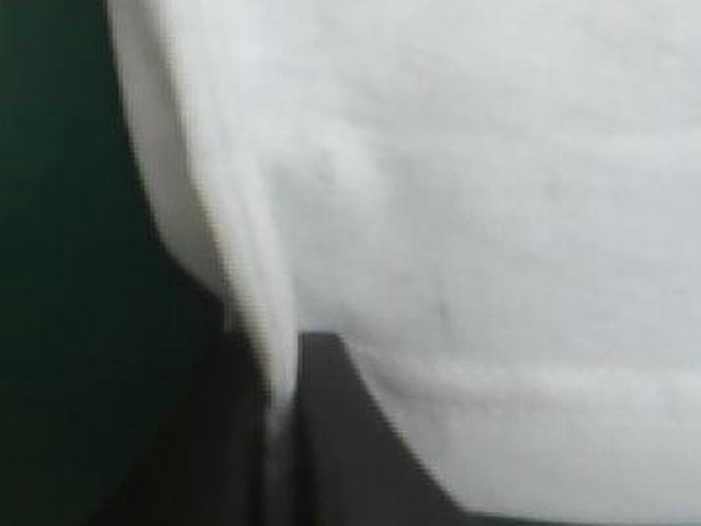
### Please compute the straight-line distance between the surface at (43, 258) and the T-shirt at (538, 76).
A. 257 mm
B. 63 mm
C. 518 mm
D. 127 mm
B

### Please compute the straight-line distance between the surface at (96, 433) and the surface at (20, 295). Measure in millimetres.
20 mm

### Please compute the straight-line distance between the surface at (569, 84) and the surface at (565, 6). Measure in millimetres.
9 mm

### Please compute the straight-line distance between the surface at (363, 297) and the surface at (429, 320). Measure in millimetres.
9 mm

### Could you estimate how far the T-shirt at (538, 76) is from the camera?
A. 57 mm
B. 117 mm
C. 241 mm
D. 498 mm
B

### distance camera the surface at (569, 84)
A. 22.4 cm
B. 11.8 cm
B

